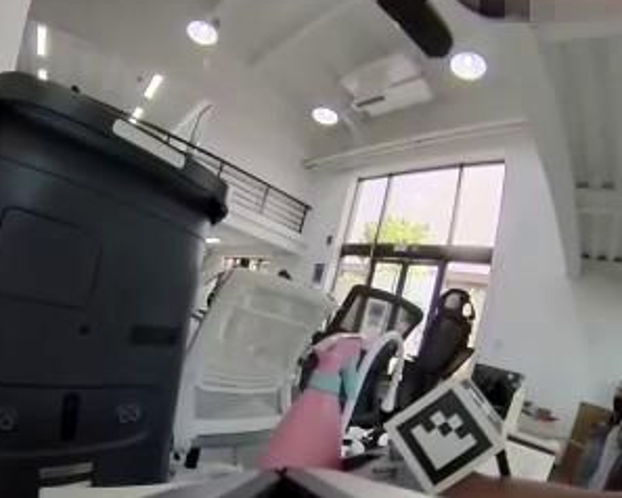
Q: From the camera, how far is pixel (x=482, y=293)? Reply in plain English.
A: The camera is 454.7 centimetres from pixel (x=482, y=293).
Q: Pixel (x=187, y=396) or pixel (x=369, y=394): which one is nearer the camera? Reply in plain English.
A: Pixel (x=187, y=396), I think.
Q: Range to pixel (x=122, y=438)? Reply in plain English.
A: 45.1 centimetres from the camera.
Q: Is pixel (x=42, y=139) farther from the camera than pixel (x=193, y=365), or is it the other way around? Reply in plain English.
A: Pixel (x=193, y=365) is the farther one.
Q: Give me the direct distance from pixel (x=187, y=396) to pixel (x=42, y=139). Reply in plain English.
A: It's about 67.3 centimetres.
